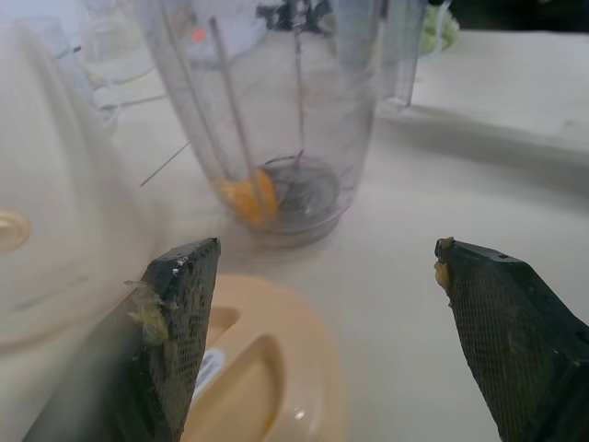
[request] What's the range from the camera to the surface at (75, 234)?
[reply] 19.2 cm.
[request] Say whether the surface at (16, 147) is located less than 26 cm from the camera that shot this. Answer yes or no.
[reply] Yes.
[request] If you measured straight from the surface at (75, 234) to the surface at (514, 343) with a ruler, what would you get?
[reply] 20.2 cm.
[request] Which lies at the greater depth: the surface at (292, 359) or the surface at (514, 343)?
[reply] The surface at (292, 359).
